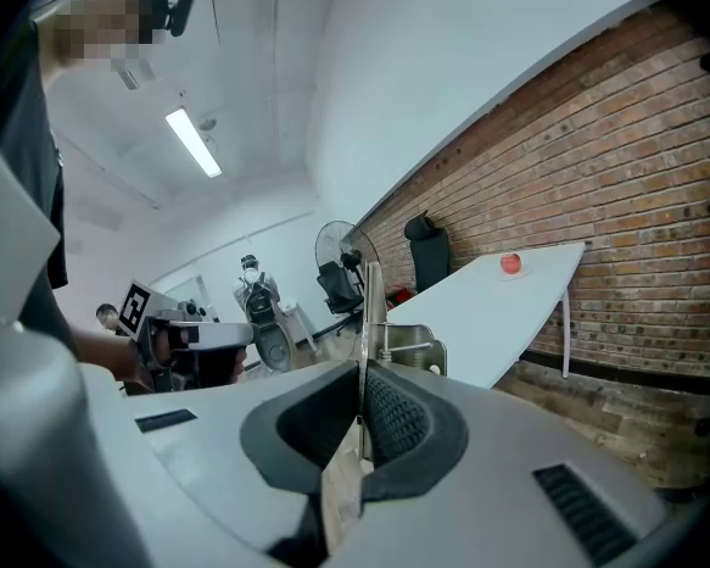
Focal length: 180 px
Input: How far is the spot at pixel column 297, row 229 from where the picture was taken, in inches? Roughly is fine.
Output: around 127 in
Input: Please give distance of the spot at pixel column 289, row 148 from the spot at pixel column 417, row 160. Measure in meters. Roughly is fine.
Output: around 2.71 m
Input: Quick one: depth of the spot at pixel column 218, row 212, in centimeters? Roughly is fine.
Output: around 283 cm
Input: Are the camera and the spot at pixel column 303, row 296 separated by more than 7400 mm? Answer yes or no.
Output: no
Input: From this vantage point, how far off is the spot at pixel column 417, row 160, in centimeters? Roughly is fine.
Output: around 97 cm
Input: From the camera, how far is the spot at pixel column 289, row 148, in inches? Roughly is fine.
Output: around 102 in
